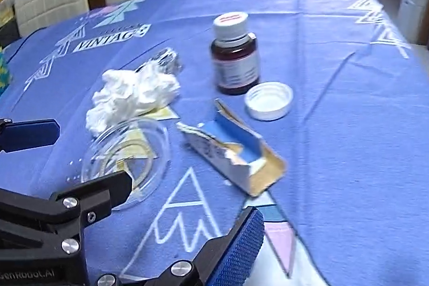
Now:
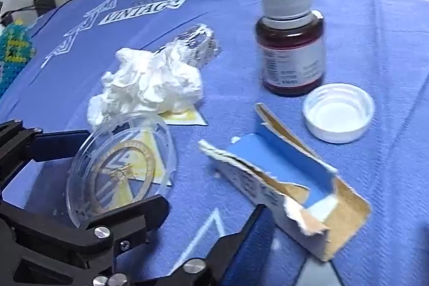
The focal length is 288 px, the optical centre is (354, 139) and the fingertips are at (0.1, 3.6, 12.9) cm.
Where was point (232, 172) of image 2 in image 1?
[197, 143]
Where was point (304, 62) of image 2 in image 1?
[245, 69]
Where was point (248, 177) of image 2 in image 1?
[207, 142]
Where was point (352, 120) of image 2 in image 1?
[278, 105]
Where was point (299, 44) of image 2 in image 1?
[240, 56]
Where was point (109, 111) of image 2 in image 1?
[112, 120]
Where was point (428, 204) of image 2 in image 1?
[330, 152]
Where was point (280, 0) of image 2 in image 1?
[226, 28]
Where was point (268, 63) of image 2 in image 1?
[220, 71]
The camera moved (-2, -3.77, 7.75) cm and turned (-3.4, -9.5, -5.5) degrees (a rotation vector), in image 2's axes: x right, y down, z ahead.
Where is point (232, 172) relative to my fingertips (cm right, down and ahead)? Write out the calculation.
Same point in image 1: (197, 143)
Lens distortion: too large to triangulate
Depth ≈ 13.9 cm
Right of the camera ≈ -6.3 cm
Down from the camera ≈ 1.7 cm
Offset = (right, down, depth) − fingertips = (-6.3, 1.7, 13.9) − (0.1, 3.6, 12.9) = (-6.4, -1.9, 1.0) cm
Between the fingers? no
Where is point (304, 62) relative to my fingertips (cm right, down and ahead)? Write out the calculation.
Same point in image 1: (245, 69)
Lens distortion: too large to triangulate
Depth ≈ 17.1 cm
Right of the camera = (x − centre x) × depth / focal length = (304 − 354) × 17.1 / 288 = -3.0 cm
Down from the camera = (y − centre y) × depth / focal length = (62 − 139) × 17.1 / 288 = -4.6 cm
Offset = (right, down, depth) − fingertips = (-3.0, -4.6, 17.1) − (0.1, 3.6, 12.9) = (-3.1, -8.2, 4.2) cm
Between the fingers? no
